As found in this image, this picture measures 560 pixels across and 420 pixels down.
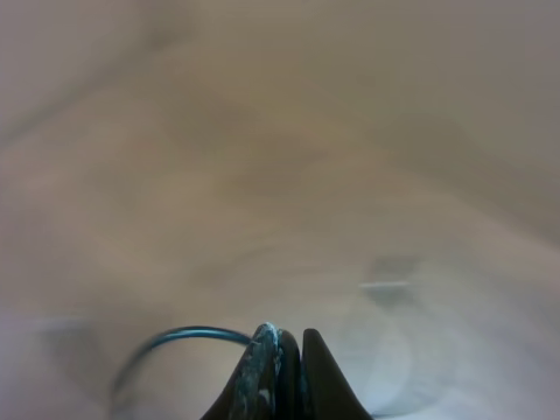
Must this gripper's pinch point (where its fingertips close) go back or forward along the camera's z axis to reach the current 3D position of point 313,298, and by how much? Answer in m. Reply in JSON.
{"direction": "forward", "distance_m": 0.414}

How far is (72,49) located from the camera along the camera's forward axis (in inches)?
30.77

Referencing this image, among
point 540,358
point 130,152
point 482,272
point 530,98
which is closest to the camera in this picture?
point 530,98

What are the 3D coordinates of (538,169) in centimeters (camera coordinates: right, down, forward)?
(32.9, -5.1, 46.1)

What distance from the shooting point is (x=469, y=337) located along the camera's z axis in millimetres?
461

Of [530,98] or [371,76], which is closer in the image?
[530,98]

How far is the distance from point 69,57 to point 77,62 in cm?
2.1

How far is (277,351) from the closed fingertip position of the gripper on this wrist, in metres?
0.017

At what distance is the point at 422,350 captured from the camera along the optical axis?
0.458 m

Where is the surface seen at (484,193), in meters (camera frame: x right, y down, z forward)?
(0.303, -0.025, 0.542)

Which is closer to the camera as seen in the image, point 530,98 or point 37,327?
point 530,98

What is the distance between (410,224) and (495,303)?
154 mm

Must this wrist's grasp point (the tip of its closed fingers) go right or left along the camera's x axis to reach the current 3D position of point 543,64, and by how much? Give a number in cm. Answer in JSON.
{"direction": "right", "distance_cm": 26.9}

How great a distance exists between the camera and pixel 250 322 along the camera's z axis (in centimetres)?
49.8

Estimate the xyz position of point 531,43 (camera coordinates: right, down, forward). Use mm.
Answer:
(257, -170, 370)

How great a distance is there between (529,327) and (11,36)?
94.3 centimetres

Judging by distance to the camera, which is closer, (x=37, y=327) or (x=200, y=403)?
(x=200, y=403)

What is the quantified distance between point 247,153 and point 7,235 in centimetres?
40.1

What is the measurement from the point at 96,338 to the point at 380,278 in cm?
38.7

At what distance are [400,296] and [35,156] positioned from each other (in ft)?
2.209

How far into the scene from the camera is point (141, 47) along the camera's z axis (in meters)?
0.867

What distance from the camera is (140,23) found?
31.89 inches

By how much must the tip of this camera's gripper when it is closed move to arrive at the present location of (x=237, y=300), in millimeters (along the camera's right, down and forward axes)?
(-61, 88, 421)

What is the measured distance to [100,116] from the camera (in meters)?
0.751

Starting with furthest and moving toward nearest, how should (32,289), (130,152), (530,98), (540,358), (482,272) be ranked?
(130,152) → (32,289) → (482,272) → (540,358) → (530,98)

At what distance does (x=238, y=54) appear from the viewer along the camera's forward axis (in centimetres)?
67.3

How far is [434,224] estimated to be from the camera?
553 mm
